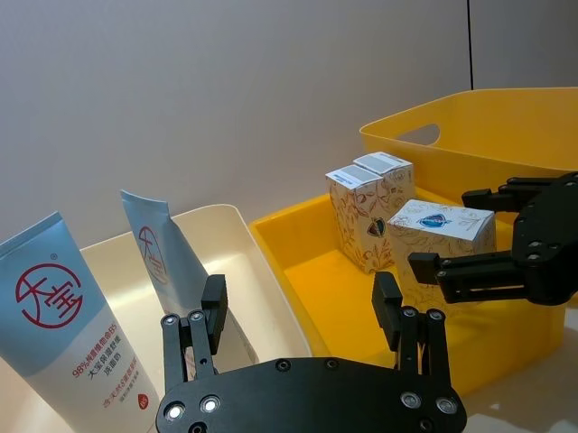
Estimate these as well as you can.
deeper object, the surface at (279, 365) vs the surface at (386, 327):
the surface at (386, 327)
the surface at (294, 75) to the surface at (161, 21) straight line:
16.9 cm
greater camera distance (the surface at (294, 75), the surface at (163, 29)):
the surface at (294, 75)
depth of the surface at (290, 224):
40.0 cm
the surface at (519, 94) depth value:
44.1 cm
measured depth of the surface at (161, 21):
39.3 cm
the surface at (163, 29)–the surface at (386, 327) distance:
39.9 cm
